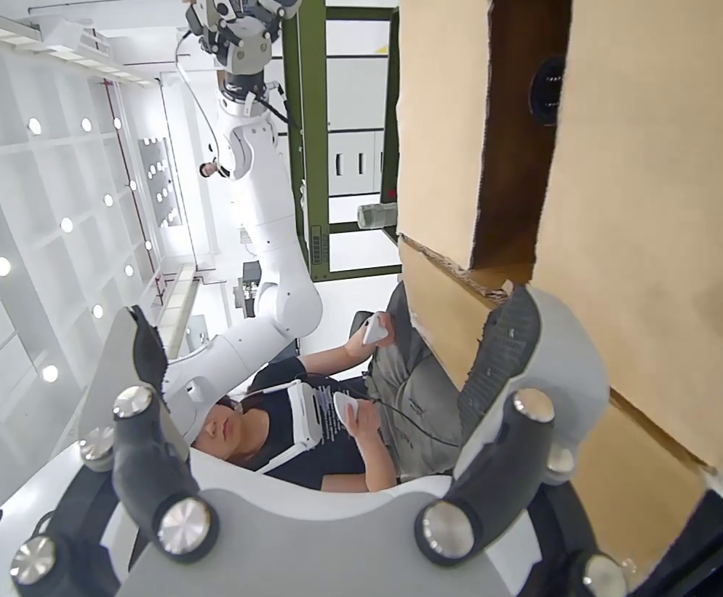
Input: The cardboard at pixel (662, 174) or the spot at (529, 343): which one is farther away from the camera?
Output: My answer is the cardboard at pixel (662, 174).
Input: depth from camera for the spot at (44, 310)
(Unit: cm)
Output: I'd say 433.8 cm.
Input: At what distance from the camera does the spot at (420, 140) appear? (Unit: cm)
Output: The spot at (420, 140) sits about 30.3 cm away.
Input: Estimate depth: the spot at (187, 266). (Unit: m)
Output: Approximately 6.949 m.
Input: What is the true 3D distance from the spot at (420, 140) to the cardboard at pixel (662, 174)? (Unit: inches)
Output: 8.1 in
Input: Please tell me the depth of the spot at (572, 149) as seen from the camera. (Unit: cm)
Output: 16.9 cm or so.
